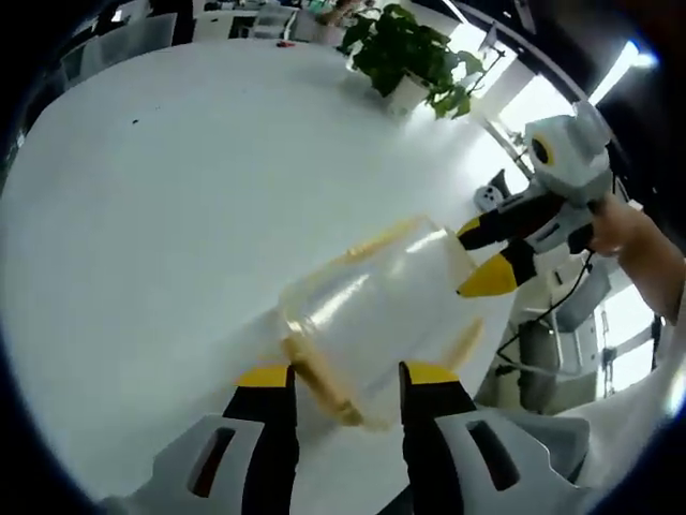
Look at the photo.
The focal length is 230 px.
Prompt: depth check: the yellow latch at (322, 388) vs the white table at (161, 215), which is farther
Response: white table

Prompt: depth check: the surface at (159, 265) vs the surface at (208, 201), which is farther
Response: surface at (208, 201)

Prompt: depth check: the surface at (505, 364) vs the surface at (283, 89), which is farther
Response: surface at (505, 364)

Prompt: depth check: the surface at (533, 315) vs the surface at (161, 326), which is farther
Response: surface at (533, 315)

Prompt: Checking: how far is the surface at (177, 201) from my camera right now? I need it in centimetres. Digits only.
Response: 17.6

Prompt: Between the white table at (161, 215) and the yellow latch at (322, 388), what's the distance? I need it in centimetres. Digits only.
Response: 20.9

